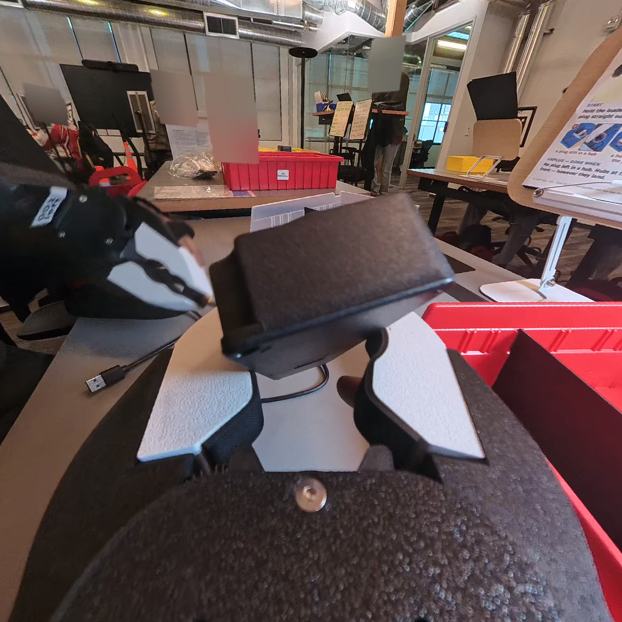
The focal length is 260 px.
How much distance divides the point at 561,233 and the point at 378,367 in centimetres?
49.4

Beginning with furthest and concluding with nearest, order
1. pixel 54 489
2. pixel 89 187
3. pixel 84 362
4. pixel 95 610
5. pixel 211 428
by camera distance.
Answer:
1. pixel 84 362
2. pixel 89 187
3. pixel 54 489
4. pixel 211 428
5. pixel 95 610

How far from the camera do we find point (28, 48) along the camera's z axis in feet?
14.153

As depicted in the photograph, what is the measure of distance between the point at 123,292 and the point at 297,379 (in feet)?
0.647

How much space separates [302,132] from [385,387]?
5574 millimetres

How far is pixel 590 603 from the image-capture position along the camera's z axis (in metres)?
0.041

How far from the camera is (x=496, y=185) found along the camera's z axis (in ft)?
5.043

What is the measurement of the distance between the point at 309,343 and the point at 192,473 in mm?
41

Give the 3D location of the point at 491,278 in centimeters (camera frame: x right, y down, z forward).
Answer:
(35.3, -6.3, 50.9)

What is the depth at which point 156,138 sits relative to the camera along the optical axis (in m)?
2.613

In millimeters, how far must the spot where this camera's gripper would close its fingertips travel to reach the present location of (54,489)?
237

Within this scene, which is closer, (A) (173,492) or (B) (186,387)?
(A) (173,492)

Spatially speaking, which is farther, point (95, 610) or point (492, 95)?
point (492, 95)

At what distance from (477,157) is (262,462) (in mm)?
2457

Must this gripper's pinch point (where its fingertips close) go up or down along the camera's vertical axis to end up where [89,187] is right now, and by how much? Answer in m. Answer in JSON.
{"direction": "up", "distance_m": 0.107}

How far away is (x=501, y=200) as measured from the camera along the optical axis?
1556 mm

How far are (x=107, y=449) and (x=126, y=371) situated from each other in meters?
0.264

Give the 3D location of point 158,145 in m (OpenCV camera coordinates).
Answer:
(-1.560, -1.693, 2.676)

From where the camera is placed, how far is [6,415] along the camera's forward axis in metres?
0.236

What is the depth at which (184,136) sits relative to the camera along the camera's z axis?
1298 millimetres

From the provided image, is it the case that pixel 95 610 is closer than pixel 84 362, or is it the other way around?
pixel 95 610

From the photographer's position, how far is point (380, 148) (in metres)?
3.394

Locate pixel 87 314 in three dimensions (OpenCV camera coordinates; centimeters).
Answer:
(-30.9, 0.5, 36.0)

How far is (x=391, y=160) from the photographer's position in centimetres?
364.0

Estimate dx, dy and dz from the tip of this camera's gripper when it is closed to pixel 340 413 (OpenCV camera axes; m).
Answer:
(0.029, 0.106, 0.106)

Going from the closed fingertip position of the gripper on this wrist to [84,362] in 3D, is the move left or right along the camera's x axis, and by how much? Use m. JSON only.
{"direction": "left", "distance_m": 0.254}

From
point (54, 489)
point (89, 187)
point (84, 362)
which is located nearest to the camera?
point (54, 489)
